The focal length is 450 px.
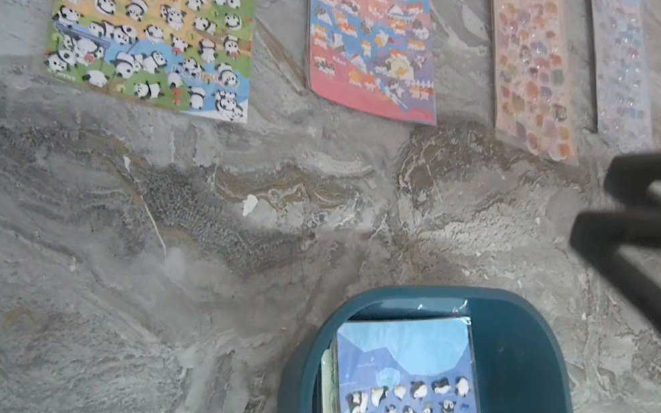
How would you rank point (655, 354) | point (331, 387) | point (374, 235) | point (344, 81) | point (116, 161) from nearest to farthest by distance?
point (331, 387)
point (116, 161)
point (374, 235)
point (344, 81)
point (655, 354)

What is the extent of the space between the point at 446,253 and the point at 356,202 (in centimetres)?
7.4

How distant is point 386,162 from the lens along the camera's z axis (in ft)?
1.004

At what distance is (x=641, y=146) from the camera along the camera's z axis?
0.454m

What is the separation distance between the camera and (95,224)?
0.736ft

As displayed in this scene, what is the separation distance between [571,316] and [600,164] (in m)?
0.153

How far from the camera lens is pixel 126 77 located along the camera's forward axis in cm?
25.0

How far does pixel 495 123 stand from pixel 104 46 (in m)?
0.270

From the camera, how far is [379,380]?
224 millimetres

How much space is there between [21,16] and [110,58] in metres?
0.038

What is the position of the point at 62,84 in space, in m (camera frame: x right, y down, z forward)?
(-0.125, -0.052, 0.238)

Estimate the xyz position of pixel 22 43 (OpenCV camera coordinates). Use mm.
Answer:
(-141, -69, 236)

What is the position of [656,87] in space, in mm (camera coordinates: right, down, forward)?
(372, -125, 497)

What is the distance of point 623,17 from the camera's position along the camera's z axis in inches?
19.36

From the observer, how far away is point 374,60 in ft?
1.065

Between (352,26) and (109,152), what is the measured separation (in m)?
0.174

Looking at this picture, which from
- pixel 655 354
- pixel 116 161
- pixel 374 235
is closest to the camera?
pixel 116 161

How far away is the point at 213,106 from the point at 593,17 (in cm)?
41.3

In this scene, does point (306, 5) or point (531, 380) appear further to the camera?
point (306, 5)

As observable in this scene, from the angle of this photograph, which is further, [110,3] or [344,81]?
[344,81]

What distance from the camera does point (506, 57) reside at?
1.262ft

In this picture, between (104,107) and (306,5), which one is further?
(306,5)

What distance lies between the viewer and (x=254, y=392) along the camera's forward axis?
229 millimetres
